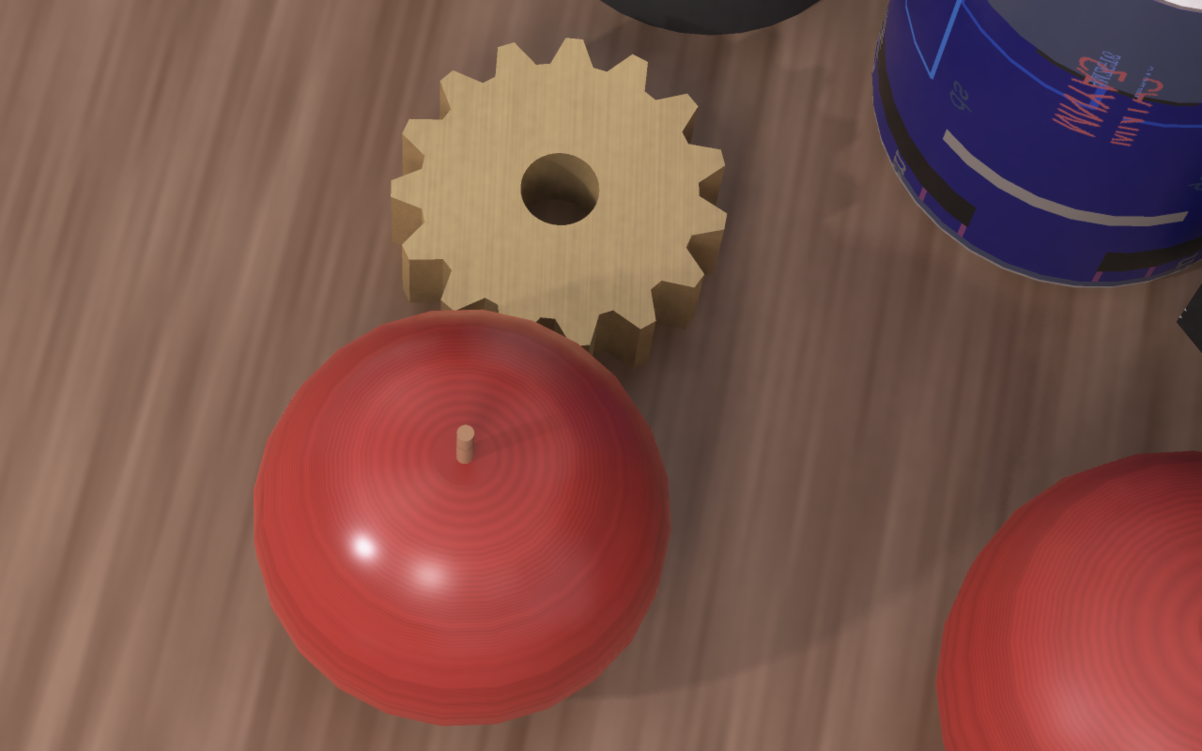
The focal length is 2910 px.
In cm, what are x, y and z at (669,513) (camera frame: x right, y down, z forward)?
(1.1, 2.2, 45.2)

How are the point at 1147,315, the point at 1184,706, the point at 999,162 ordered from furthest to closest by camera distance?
the point at 1147,315, the point at 999,162, the point at 1184,706

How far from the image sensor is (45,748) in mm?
469

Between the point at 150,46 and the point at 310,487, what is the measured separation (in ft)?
0.382

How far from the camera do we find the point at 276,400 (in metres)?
0.492

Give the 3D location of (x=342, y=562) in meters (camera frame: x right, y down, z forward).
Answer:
(-0.038, 0.028, 0.428)

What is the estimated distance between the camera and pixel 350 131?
1.673ft

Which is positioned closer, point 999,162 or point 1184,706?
point 1184,706

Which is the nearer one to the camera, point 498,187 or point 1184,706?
point 1184,706

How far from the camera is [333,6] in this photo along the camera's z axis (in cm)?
51.8

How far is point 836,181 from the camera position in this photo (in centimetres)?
51.2

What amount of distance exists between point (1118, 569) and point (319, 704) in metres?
0.134

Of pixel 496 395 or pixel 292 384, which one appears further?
pixel 292 384

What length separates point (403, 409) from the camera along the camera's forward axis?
0.430 metres

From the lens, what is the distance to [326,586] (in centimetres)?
43.0

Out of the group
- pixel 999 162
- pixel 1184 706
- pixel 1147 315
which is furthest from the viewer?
pixel 1147 315

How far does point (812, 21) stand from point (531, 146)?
6.5cm

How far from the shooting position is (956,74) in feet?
1.518

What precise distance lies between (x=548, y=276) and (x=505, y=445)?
2.36 inches

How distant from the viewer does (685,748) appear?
47.5 centimetres

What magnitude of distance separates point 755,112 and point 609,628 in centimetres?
11.8

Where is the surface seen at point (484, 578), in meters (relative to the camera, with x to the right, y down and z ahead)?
(-0.017, 0.030, 0.425)
